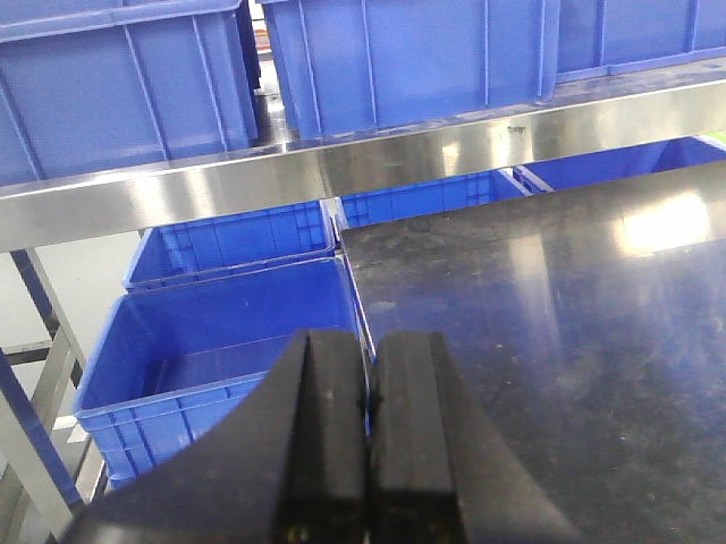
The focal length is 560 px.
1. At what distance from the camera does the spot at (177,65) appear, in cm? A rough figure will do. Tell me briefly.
Relative to the camera, the spot at (177,65) sits at a depth of 58 centimetres.
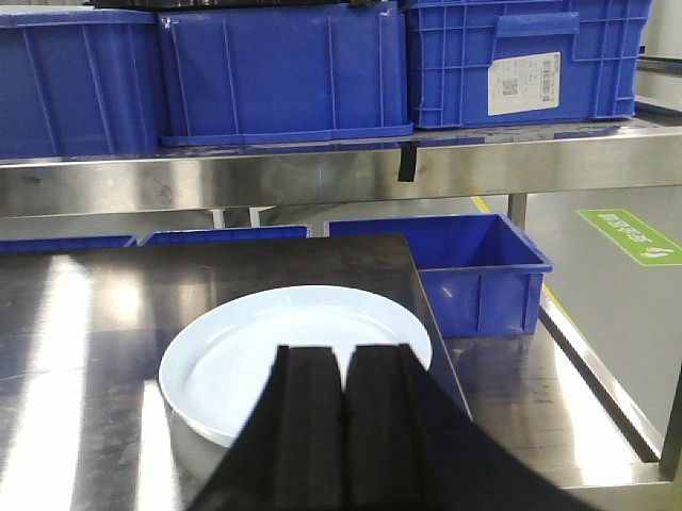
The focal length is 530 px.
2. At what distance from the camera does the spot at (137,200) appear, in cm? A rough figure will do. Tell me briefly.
Relative to the camera, the spot at (137,200) sits at a depth of 60 centimetres.
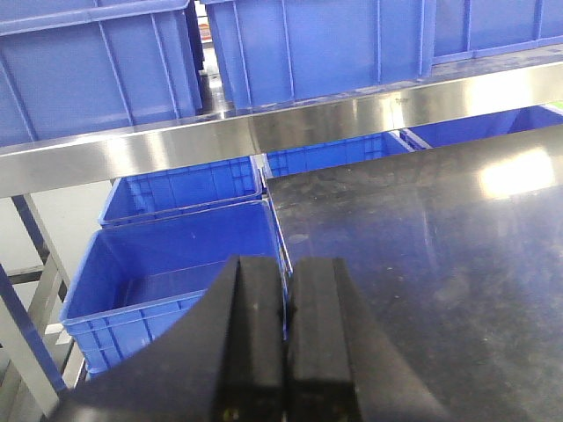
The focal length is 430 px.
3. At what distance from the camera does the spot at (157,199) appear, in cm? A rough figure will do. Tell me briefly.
Relative to the camera, the spot at (157,199) sits at a depth of 142 centimetres.
